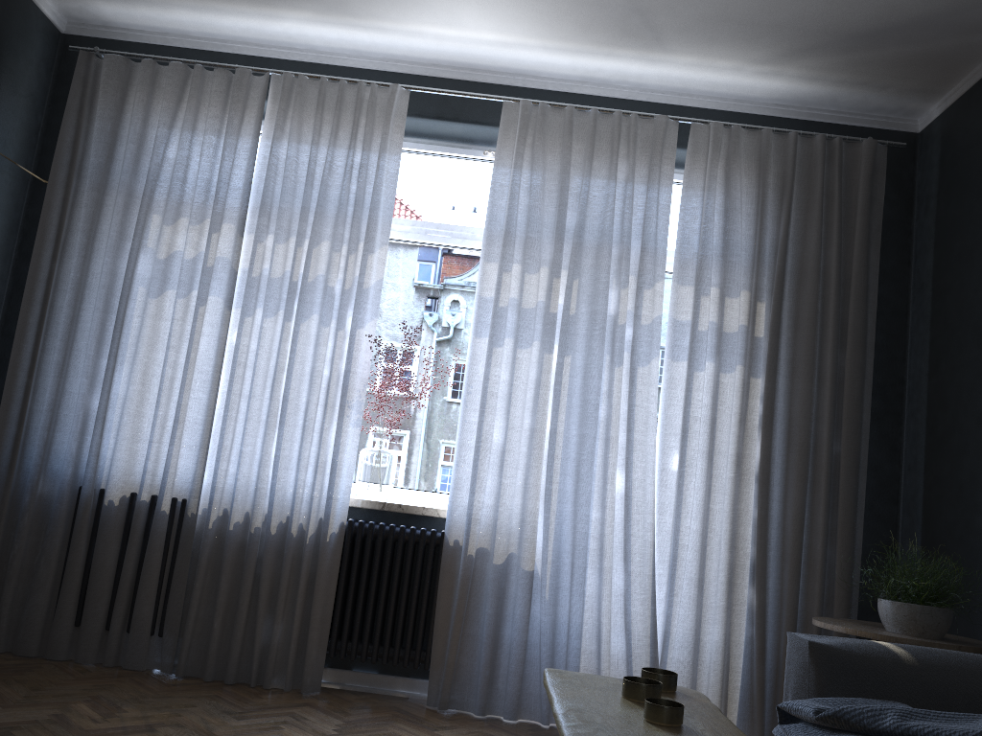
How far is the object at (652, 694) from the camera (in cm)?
153.7
